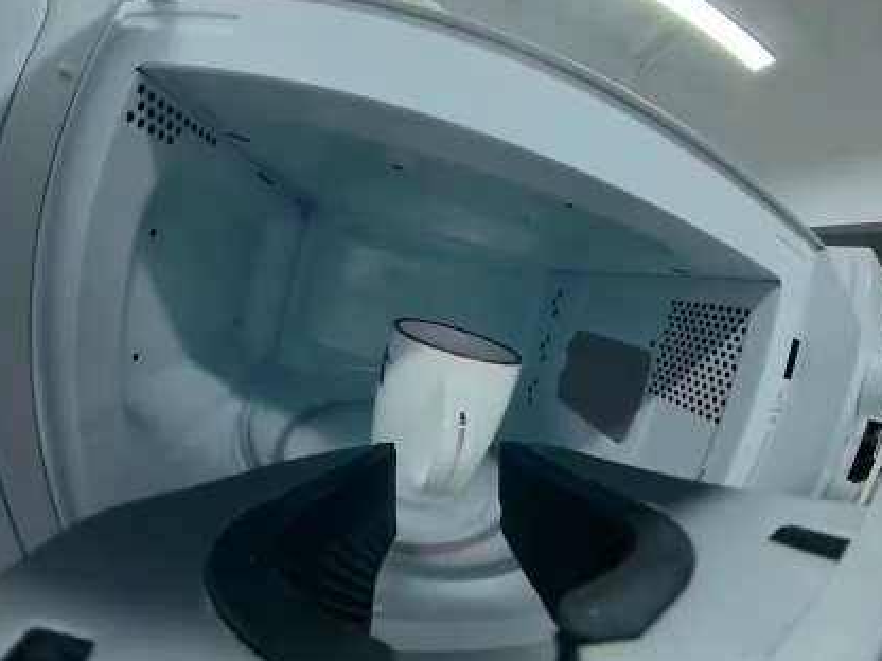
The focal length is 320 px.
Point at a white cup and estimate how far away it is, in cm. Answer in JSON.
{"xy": [448, 409], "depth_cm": 14.5}
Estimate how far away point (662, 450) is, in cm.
16.5
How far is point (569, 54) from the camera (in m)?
2.98
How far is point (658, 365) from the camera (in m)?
0.19
